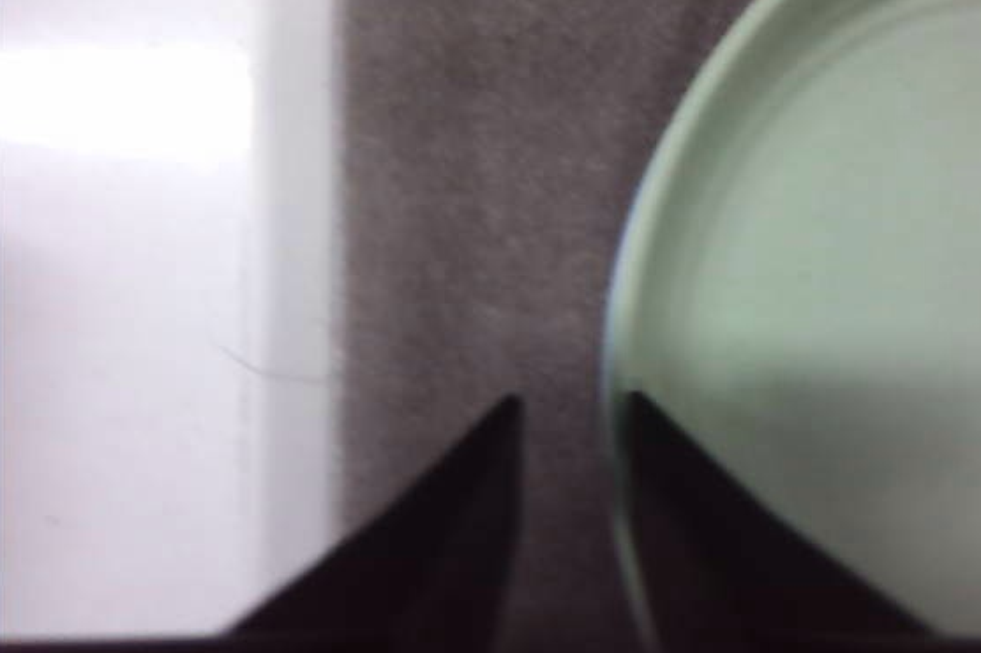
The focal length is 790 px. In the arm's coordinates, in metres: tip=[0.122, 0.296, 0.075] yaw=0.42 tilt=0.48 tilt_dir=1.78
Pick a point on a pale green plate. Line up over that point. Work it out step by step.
Pale green plate: at (868, 281)
Going straight down, the gripper lands at: (548, 388)
Offset right in the image ≈ 0.070 m
Offset up in the image ≈ 0.024 m
Image right, in the arm's axes = (cos(yaw), sin(yaw)) = (cos(0.42), sin(0.42)) = (0.913, 0.408)
Image up, in the arm's axes = (-sin(yaw), cos(yaw)) = (-0.408, 0.913)
Move = offset right × image right + offset up × image up = 0.070 × (0.913, 0.408) + 0.024 × (-0.408, 0.913) = (0.054, 0.050) m
New position = tip + move = (0.122, 0.296) + (0.054, 0.050) = (0.176, 0.346) m
Distance to move = √(0.054² + 0.050²) = 0.074 m
Lined up already (within 0.02 m)? 0.074 ≥ 0.02, so no
